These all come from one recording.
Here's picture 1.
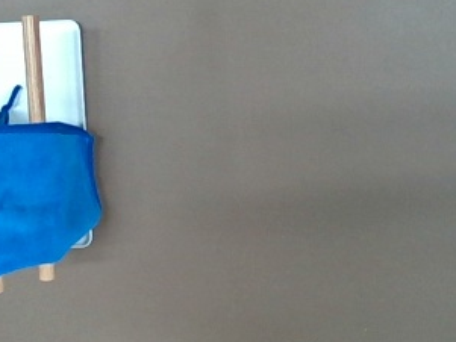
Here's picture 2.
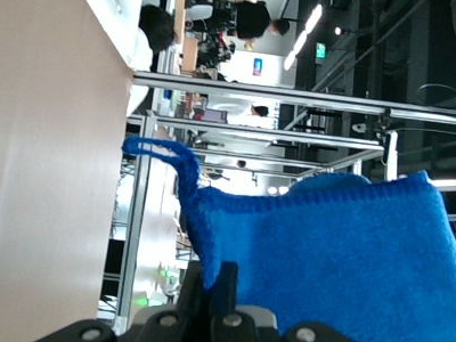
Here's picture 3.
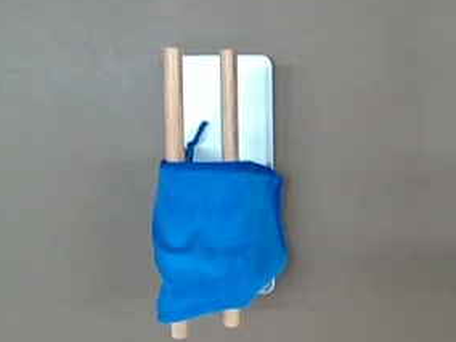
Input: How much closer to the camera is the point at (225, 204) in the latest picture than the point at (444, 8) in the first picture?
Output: 107 mm
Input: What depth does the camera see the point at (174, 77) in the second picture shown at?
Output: 1396 mm
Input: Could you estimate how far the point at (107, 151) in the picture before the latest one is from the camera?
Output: 1258 mm
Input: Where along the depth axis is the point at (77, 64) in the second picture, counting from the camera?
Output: 903 mm
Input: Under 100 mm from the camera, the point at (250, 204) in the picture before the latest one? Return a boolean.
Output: false
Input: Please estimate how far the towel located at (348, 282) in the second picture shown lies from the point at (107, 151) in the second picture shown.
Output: 1153 mm
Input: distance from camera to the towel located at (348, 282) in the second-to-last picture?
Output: 178 mm
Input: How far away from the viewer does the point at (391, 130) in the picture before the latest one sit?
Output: 1494 mm
